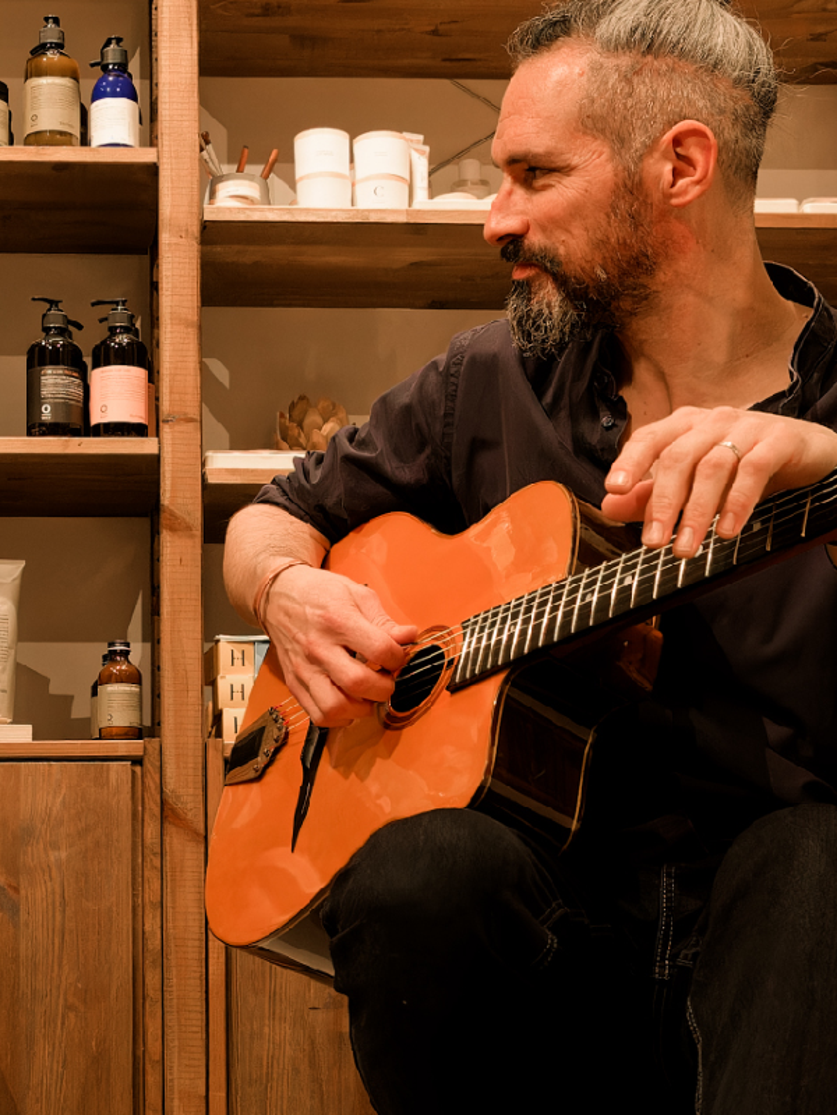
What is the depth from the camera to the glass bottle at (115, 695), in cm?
298.2
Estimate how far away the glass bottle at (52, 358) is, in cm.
297.5
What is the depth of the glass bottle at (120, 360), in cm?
295.7
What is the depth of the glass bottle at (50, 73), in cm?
300.8
